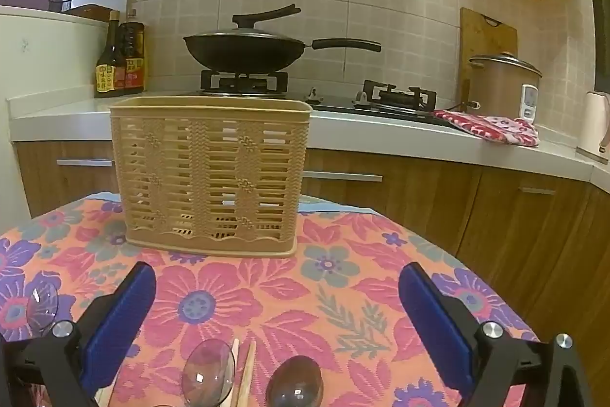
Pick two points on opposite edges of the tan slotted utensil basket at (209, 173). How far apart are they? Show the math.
True span ≈ 16.1 cm
Opposite edges: (206, 253), (211, 96)
Apparent span = sqrt((211 - 206)^2 + (253 - 96)^2) = 157 px
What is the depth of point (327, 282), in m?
0.260
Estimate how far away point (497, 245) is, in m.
0.560
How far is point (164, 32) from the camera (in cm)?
91.8
